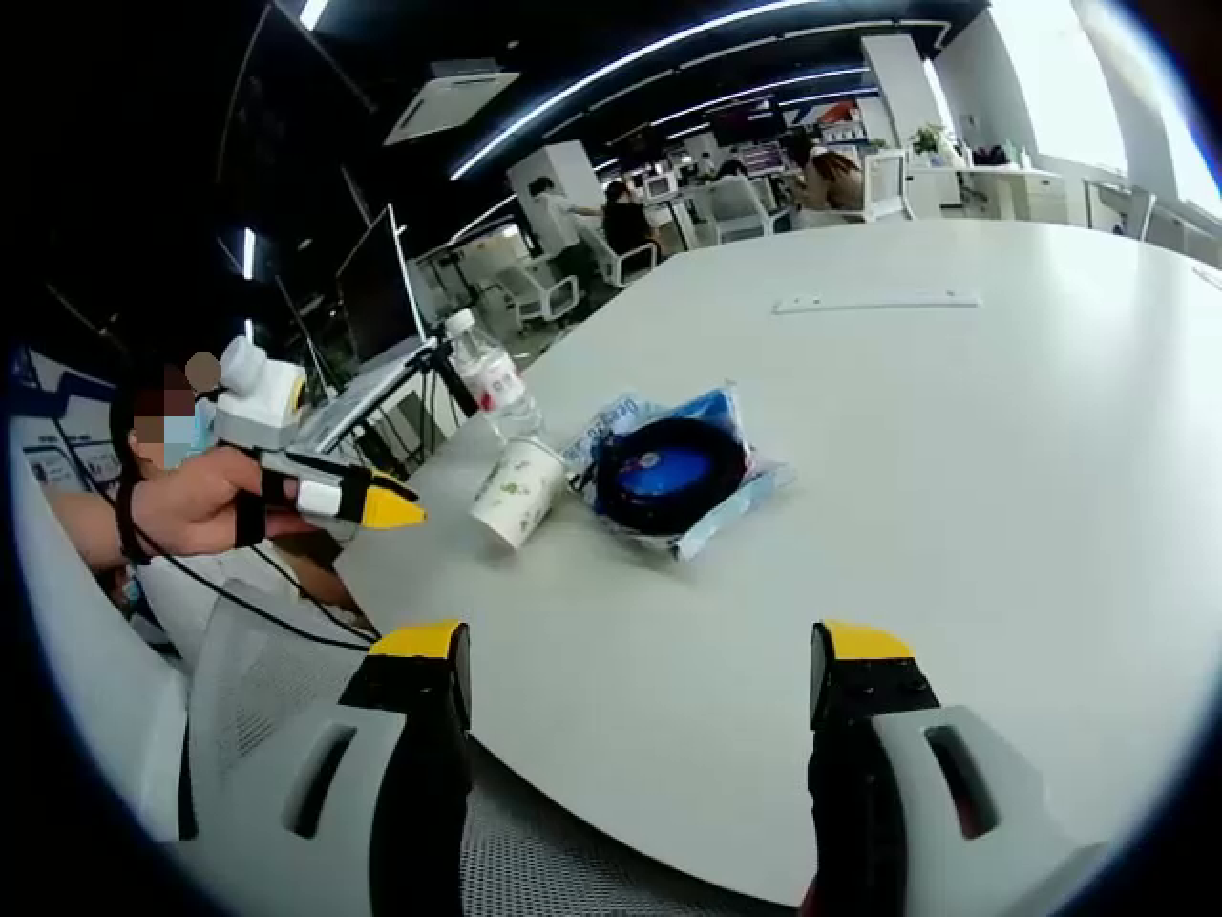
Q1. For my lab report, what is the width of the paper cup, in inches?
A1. 2 in

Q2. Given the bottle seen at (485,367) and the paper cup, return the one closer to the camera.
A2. The paper cup

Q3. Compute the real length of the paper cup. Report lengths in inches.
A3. 3 in

